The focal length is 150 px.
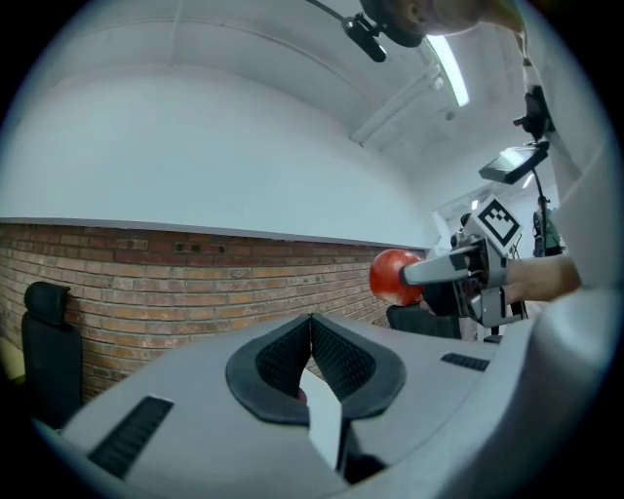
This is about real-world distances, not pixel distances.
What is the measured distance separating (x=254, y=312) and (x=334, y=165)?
1200mm

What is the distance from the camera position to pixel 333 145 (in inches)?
48.47

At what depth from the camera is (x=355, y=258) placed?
1.142m

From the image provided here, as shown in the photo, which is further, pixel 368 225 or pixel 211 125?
pixel 368 225

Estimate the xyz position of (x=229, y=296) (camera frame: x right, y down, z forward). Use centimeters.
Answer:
(-36.8, 22.6, 60.6)

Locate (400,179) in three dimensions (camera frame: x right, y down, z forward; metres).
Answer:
(1.558, -1.175, 2.188)

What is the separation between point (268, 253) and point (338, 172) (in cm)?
86.7

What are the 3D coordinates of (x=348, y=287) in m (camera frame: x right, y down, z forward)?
(0.275, 0.285, 1.019)

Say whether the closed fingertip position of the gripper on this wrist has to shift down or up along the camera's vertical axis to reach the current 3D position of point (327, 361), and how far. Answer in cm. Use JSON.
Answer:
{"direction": "down", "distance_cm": 2.5}

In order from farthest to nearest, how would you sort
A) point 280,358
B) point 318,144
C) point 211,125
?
point 318,144
point 211,125
point 280,358

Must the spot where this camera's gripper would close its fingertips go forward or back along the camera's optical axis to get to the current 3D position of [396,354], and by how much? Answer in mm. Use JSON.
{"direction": "back", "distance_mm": 55}

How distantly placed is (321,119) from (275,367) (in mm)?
1897

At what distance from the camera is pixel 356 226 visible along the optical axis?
3.387ft

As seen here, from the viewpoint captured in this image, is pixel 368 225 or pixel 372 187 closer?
pixel 368 225

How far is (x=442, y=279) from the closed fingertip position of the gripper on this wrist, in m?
0.137

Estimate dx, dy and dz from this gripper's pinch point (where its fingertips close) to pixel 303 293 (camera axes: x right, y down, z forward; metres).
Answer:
(-0.045, 0.212, 0.705)

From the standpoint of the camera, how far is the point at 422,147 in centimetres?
195.7

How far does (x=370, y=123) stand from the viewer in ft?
4.374

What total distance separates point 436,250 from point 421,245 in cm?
67.9

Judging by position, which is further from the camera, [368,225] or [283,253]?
[368,225]

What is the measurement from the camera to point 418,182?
2.447 meters

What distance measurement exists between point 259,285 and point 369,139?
204.4 centimetres

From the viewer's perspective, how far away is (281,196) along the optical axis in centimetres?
73.9

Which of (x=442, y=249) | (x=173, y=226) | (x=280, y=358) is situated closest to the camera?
(x=280, y=358)

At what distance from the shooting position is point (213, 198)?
1.774ft

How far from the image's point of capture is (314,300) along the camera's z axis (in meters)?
0.838

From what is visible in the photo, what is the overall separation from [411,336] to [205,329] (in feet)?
2.421
